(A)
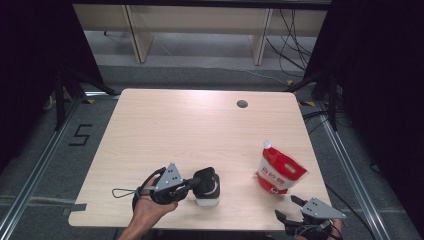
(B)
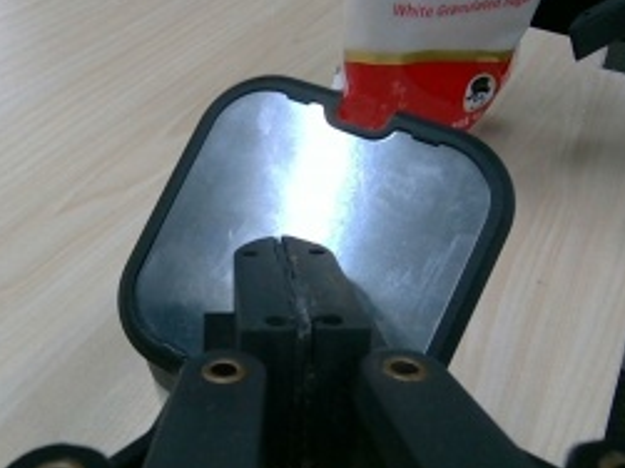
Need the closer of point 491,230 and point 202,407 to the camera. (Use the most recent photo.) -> point 202,407
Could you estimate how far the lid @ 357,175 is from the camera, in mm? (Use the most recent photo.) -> 144
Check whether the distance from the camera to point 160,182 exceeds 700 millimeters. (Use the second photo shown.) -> Nope
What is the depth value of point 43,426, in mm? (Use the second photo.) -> 190
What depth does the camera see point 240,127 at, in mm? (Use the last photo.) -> 144
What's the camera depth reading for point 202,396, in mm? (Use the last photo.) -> 65
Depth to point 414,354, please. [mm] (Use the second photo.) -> 78
